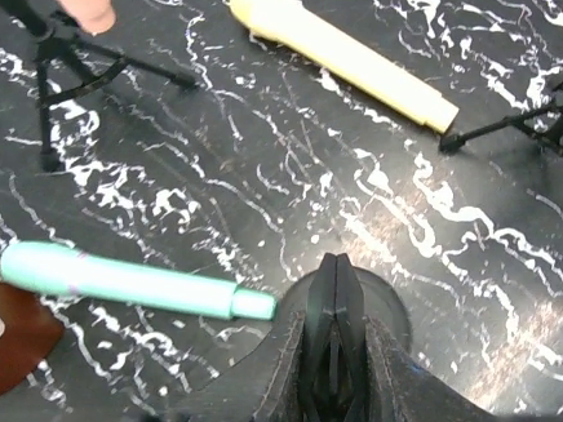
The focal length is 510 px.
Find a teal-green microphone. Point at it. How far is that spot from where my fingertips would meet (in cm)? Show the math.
Where the fingertips would meet: at (334, 325), depth ≈ 14.9 cm
Teal-green microphone: at (49, 269), depth ≈ 42.2 cm
Forward = object depth - fingertip depth = 42.2 - 14.9 = 27.3 cm
Right of the fingertips ≈ -24.3 cm
Down from the fingertips ≈ -1.4 cm
Distance = √(forward² + right² + down²) = √(27.3² + (-24.3)² + (-1.4)²) = 36.6 cm
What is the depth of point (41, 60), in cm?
40.4
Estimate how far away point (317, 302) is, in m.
0.13
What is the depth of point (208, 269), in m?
0.46
